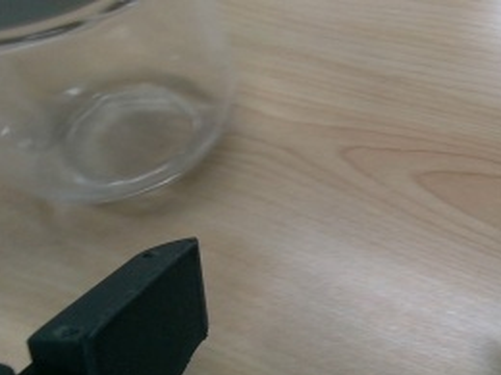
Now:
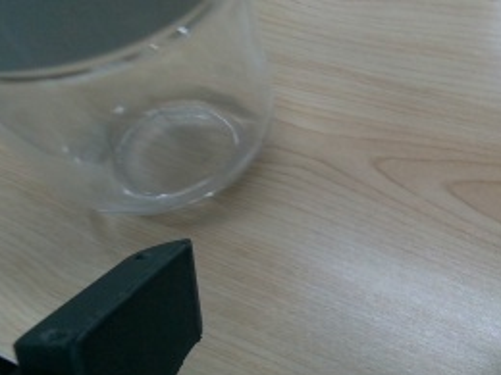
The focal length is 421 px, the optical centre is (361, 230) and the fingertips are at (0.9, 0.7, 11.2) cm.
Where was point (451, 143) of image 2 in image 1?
[421, 133]
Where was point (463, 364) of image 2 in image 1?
[427, 359]
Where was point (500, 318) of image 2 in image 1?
[465, 311]
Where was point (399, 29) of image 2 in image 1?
[371, 16]
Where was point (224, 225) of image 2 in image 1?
[182, 215]
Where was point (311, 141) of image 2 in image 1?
[275, 128]
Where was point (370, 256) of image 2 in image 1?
[335, 248]
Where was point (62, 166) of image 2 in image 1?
[5, 150]
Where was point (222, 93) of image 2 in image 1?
[182, 77]
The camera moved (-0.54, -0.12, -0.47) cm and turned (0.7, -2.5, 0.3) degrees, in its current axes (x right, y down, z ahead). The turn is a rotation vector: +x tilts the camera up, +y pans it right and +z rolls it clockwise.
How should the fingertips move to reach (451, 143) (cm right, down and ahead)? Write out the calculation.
Match in image 1: (421, 133)
Lens distortion: small
With the camera's turn undone = (421, 133) rotated by (-0.7, 2.5, -0.3) degrees = (439, 137)
Disparity in x = 439 - 451 = -12 px
Pixels from centre = 439 - 361 = 78 px
Depth = (focal length · move right - pixels from centre · move ahead) / disparity = (421 · (-0.54) - 78 · (-0.47)) / (-12) = (-227.34 - (-36.66)) / (-12) = -190.68 / (-12) = 15.9 cm
Right of the camera = (x - centre x) · depth / focal length = (451 - 361) · 15.9 / 421 = 3.4 cm
Down from the camera = (y - centre y) · depth / focal length = (143 - 230) · 15.9 / 421 = -3.3 cm
From the fingertips = (right, down, depth) - fingertips = (3.4, -3.3, 15.9) - (0.9, 0.7, 11.2) = (2.5, -4.0, 4.7) cm
Between the fingers? no
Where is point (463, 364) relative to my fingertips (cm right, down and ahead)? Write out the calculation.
Match in image 1: (427, 359)
Lens distortion: small
With the camera's turn undone = (427, 359) rotated by (-0.7, 2.5, -0.3) degrees = (447, 365)
Disparity in x = 447 - 463 = -16 px
Pixels from centre = 447 - 361 = 86 px
Depth = (focal length · move right - pixels from centre · move ahead) / disparity = (421 · (-0.54) - 86 · (-0.47)) / (-16) = (-227.34 - (-40.42)) / (-16) = -186.92 / (-16) = 11.7 cm
Right of the camera = (x - centre x) · depth / focal length = (463 - 361) · 11.7 / 421 = 2.8 cm
Down from the camera = (y - centre y) · depth / focal length = (364 - 230) · 11.7 / 421 = 3.7 cm
From the fingertips = (right, down, depth) - fingertips = (2.8, 3.7, 11.7) - (0.9, 0.7, 11.2) = (1.9, 3.0, 0.5) cm
Between the fingers? no
